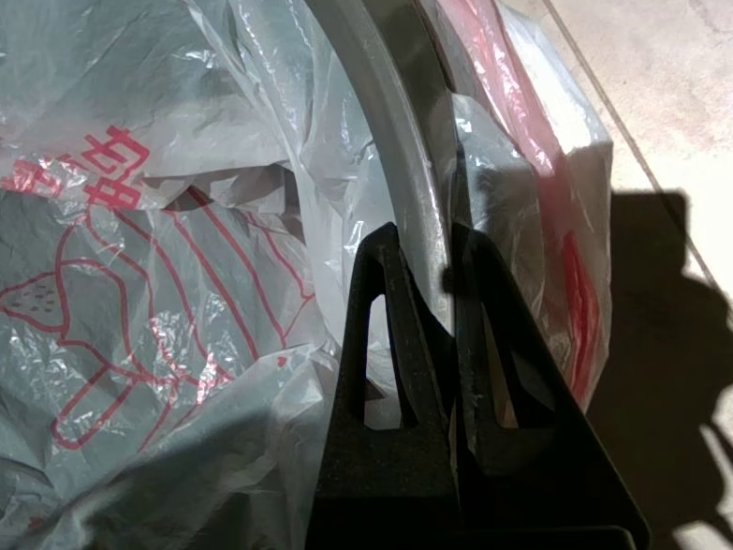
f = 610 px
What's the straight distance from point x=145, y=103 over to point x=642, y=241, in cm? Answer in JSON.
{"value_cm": 32.7}

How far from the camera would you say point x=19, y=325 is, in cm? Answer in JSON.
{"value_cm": 24.7}

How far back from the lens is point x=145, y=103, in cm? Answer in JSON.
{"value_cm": 22.7}

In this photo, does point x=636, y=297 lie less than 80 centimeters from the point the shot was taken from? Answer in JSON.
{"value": true}

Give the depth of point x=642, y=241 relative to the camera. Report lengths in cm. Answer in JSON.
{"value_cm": 40.8}

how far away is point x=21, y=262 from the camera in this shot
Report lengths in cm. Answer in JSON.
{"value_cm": 25.1}

